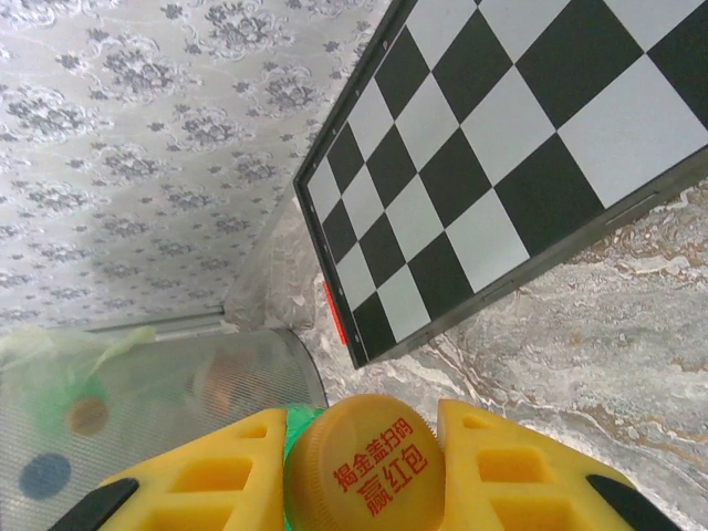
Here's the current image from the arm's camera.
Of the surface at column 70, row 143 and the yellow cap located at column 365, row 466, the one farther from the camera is the surface at column 70, row 143.
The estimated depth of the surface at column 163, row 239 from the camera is fifty-seven centimetres.
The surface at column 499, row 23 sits twenty centimetres from the camera.
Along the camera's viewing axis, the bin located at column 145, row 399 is thirty-eight centimetres out.
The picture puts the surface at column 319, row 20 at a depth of thirty-five centimetres.
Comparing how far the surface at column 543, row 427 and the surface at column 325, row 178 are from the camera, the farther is the surface at column 325, row 178.
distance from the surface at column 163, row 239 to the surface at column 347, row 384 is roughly thirty-two centimetres
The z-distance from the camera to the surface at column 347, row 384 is forty-three centimetres.
